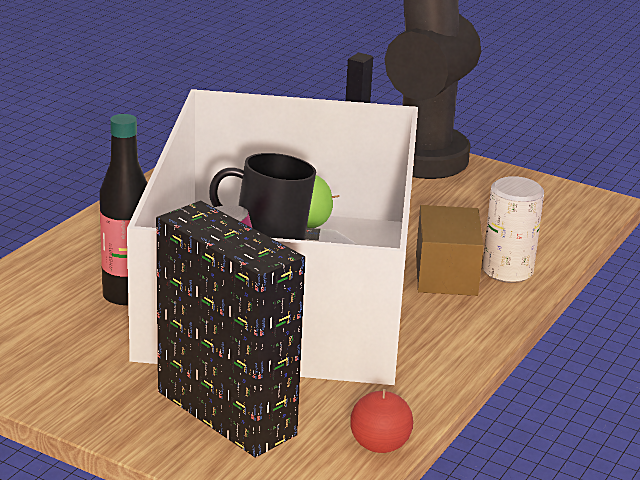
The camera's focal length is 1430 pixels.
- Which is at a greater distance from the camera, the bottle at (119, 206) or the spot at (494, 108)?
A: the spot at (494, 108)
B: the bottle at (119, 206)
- A
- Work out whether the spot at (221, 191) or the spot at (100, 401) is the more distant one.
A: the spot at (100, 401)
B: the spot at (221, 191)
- B
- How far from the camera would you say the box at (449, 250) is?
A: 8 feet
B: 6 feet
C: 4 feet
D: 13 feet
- B
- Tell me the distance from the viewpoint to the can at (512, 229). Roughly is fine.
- 6 feet
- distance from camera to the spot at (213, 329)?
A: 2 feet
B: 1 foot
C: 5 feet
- C
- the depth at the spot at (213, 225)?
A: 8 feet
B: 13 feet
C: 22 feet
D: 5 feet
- D
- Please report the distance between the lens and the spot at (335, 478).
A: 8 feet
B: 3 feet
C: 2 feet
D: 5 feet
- D
